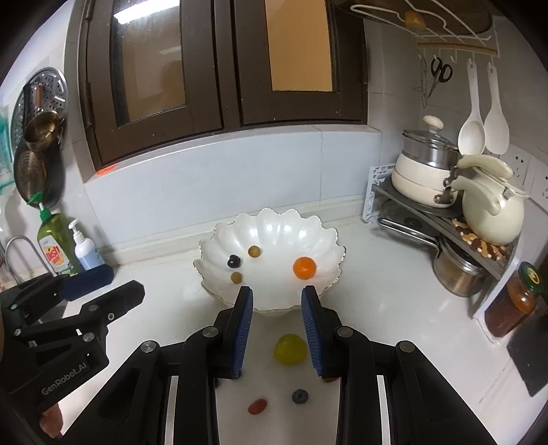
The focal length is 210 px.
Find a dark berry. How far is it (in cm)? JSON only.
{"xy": [234, 261], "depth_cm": 43.3}
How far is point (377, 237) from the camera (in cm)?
51.1
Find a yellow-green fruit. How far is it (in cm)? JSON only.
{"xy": [289, 349], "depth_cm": 26.1}
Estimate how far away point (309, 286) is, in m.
0.12
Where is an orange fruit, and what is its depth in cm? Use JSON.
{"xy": [304, 267], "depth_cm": 39.4}
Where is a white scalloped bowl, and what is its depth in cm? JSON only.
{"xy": [274, 226], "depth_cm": 50.4}
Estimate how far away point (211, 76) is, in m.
0.36
